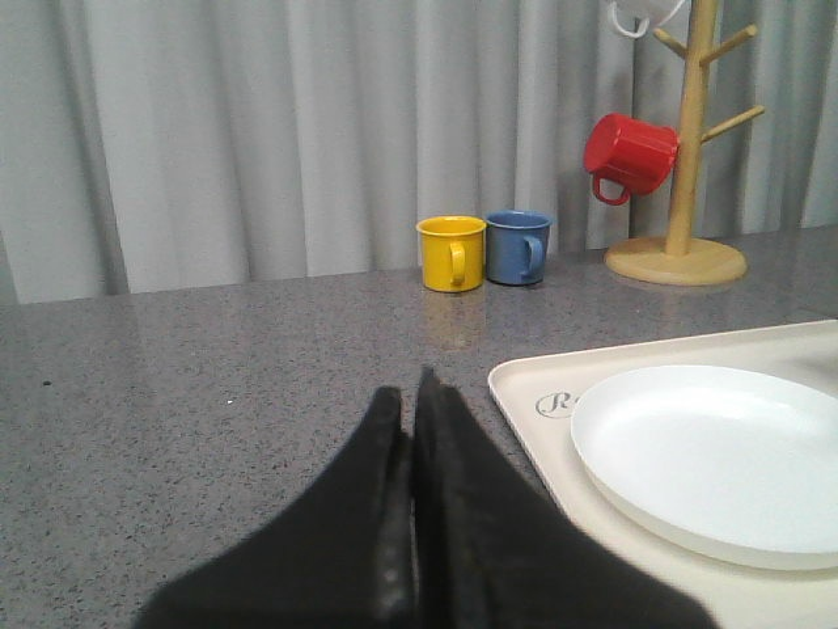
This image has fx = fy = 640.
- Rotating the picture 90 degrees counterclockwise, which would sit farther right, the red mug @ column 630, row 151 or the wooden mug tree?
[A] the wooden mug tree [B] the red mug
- [A] the wooden mug tree
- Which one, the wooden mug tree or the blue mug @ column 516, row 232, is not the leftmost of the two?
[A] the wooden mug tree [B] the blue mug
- [A] the wooden mug tree
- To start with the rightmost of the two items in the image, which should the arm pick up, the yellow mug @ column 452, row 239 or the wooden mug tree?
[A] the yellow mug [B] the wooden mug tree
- [B] the wooden mug tree
